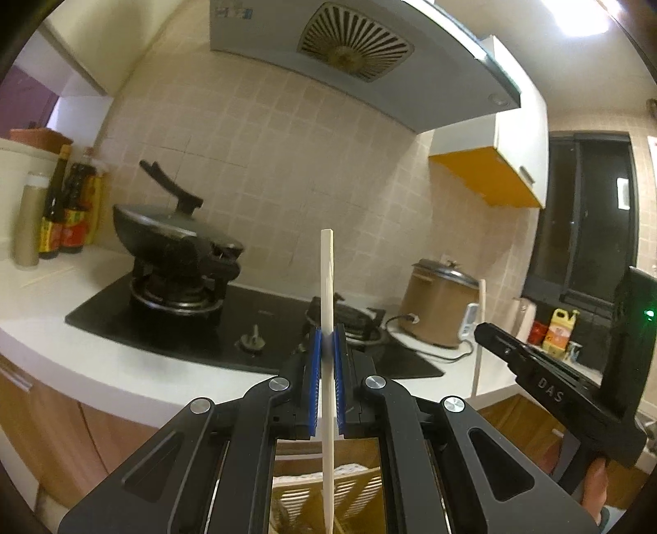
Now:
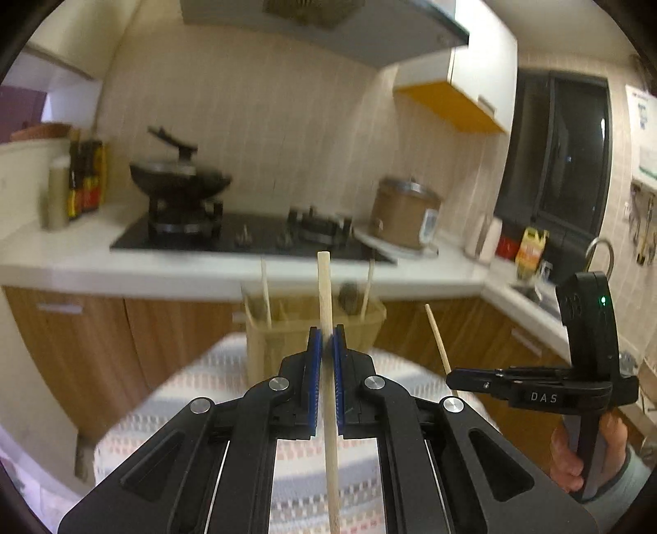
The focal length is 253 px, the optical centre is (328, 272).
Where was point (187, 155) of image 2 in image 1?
[188, 208]
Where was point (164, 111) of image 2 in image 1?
[172, 150]
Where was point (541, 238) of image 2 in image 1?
[570, 318]
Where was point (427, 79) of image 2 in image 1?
[469, 147]
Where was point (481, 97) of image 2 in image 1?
[522, 167]
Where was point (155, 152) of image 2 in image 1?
[156, 196]
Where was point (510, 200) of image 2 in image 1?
[537, 278]
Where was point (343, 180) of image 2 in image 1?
[370, 261]
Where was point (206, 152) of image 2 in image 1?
[215, 210]
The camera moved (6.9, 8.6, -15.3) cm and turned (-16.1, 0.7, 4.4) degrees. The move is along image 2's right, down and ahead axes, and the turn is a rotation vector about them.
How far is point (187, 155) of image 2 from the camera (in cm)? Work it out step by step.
Match in image 1: (188, 208)
Lens distortion: too large to triangulate
Estimated depth: about 55.6 cm
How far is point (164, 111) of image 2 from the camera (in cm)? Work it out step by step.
Match in image 1: (172, 150)
Lens distortion: too large to triangulate
Estimated depth: about 64.4 cm
